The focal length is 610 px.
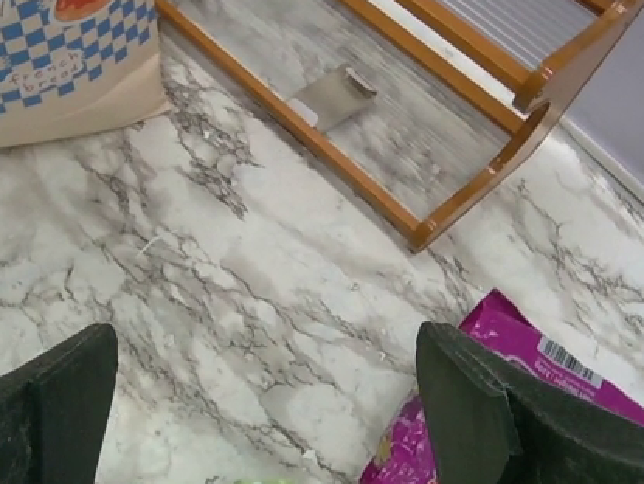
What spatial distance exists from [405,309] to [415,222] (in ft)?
0.224

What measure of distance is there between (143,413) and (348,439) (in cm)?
13.7

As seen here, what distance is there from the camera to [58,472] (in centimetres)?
10.6

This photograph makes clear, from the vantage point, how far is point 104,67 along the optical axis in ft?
1.368

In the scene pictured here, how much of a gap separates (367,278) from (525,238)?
15.3cm

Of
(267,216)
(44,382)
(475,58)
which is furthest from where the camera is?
(267,216)

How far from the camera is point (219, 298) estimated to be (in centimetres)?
44.5

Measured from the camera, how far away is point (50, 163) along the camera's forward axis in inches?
18.79

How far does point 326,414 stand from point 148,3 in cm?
30.4

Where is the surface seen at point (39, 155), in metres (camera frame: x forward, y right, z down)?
(0.479, -0.226, -0.069)

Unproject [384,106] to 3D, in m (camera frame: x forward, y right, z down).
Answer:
(0.585, 0.058, -0.128)

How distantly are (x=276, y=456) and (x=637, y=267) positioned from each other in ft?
1.176

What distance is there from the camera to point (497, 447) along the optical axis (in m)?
0.095

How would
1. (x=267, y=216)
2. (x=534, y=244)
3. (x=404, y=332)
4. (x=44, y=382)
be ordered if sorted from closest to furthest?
(x=44, y=382), (x=404, y=332), (x=267, y=216), (x=534, y=244)

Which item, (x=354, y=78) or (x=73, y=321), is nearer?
(x=73, y=321)

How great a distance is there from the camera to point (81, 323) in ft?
1.357

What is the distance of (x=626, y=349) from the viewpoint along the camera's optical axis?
49.3 centimetres

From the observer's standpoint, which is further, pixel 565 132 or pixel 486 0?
pixel 565 132

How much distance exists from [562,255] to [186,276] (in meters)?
0.318

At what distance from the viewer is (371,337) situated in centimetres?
45.3

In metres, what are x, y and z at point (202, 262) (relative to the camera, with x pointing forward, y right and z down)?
(0.458, -0.090, 0.016)

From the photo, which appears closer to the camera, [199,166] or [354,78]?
[199,166]

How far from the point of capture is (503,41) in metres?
0.441
